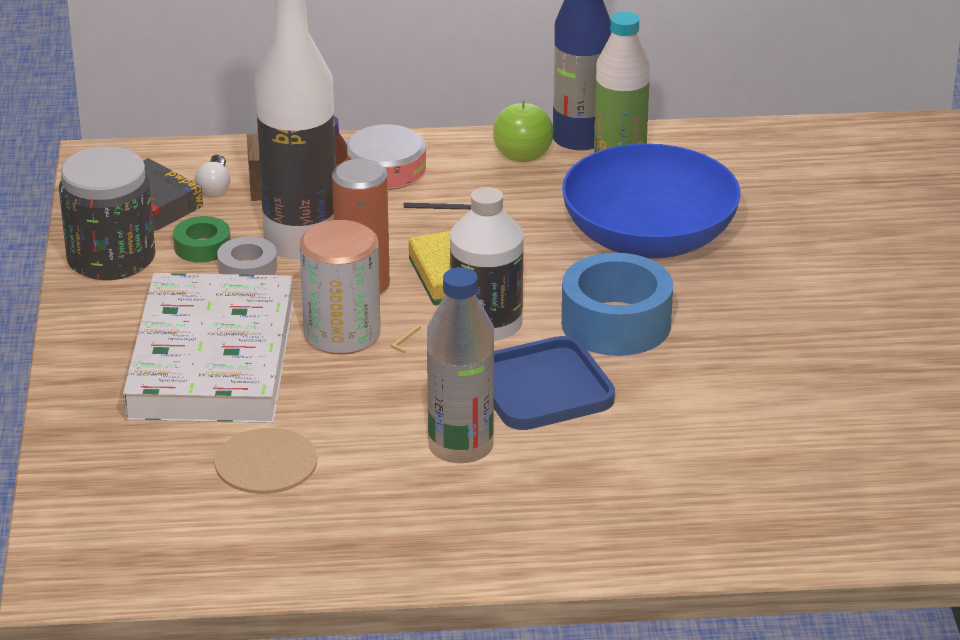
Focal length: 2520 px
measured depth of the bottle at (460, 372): 2.2 metres
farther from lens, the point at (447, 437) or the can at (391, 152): the can at (391, 152)
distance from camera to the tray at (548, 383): 2.4 metres
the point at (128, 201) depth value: 2.5 metres
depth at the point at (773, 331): 2.4 metres
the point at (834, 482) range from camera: 2.2 metres
